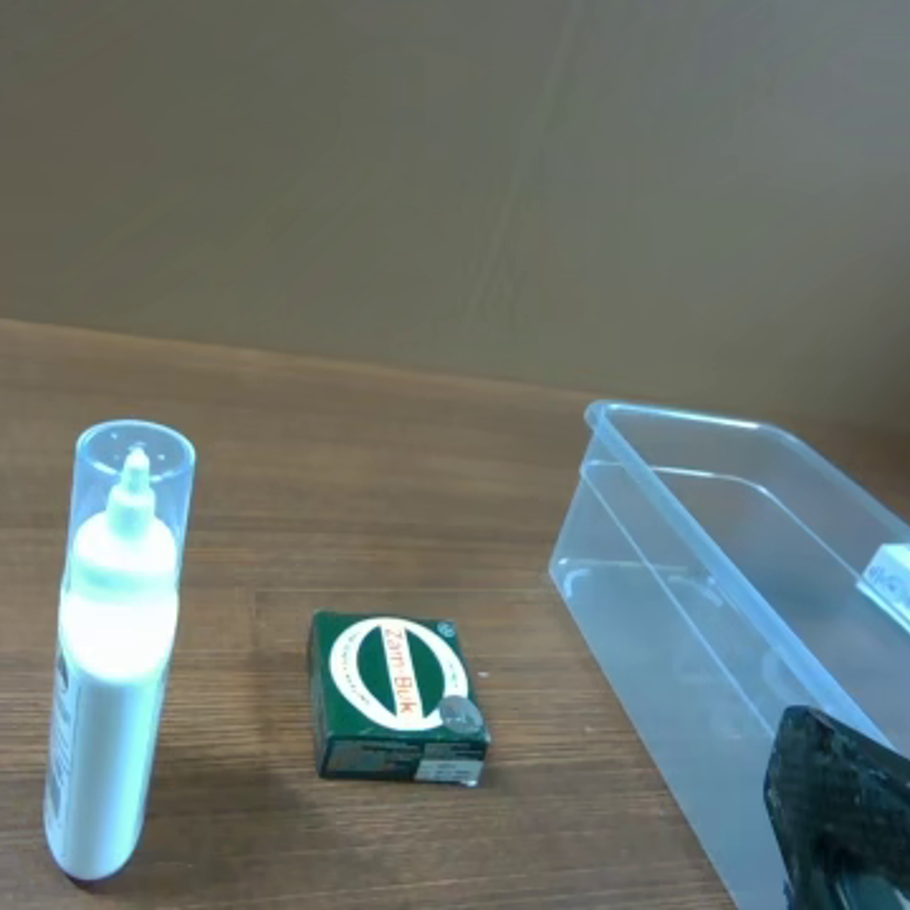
When adding a border on one side to centre the white bottle located at (x=137, y=458), which side is left without a border, right or left?
Right.
Suppose a robot drags the container located at (x=767, y=516) a little to the right. Relative to the image, is that toward the centre or away from the centre?
Away from the centre.
